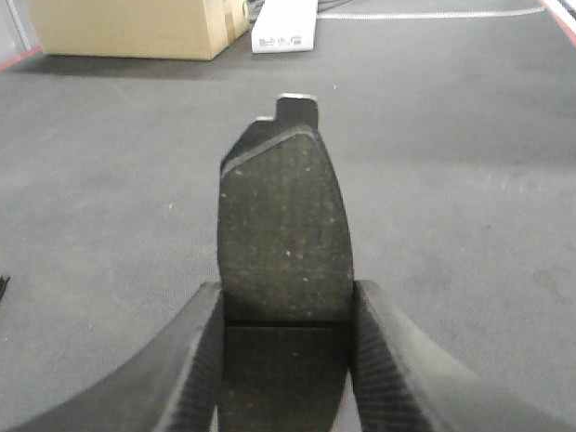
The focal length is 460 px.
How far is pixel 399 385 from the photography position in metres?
0.082

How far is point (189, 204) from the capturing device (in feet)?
1.924

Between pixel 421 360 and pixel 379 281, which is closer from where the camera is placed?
pixel 421 360

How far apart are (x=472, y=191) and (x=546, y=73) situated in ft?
1.401

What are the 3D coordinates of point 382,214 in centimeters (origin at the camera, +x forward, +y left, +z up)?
(54.3, -11.1, 0.2)

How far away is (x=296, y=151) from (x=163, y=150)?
62.5 cm

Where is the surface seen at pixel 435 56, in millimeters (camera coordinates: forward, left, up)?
(950, -306, 333)

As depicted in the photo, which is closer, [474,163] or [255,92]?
[474,163]

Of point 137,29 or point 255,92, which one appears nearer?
point 255,92

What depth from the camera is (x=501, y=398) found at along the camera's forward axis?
0.252 ft

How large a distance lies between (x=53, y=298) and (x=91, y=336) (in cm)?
7.6

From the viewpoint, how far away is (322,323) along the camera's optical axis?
124mm

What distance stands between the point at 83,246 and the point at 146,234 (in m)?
0.072

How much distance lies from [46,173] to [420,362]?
70.9 cm

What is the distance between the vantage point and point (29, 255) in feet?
1.738

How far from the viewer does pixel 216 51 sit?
3.423 ft

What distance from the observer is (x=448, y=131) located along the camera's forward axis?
0.692 metres

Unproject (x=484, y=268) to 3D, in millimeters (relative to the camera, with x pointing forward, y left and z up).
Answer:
(462, -195, -52)

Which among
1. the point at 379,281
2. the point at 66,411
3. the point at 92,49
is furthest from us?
the point at 92,49

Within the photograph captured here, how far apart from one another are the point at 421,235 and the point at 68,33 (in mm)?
993

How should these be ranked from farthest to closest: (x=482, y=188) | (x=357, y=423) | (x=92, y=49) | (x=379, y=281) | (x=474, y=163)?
1. (x=92, y=49)
2. (x=474, y=163)
3. (x=482, y=188)
4. (x=379, y=281)
5. (x=357, y=423)

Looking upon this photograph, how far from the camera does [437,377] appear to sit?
80 millimetres

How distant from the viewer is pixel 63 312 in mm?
458
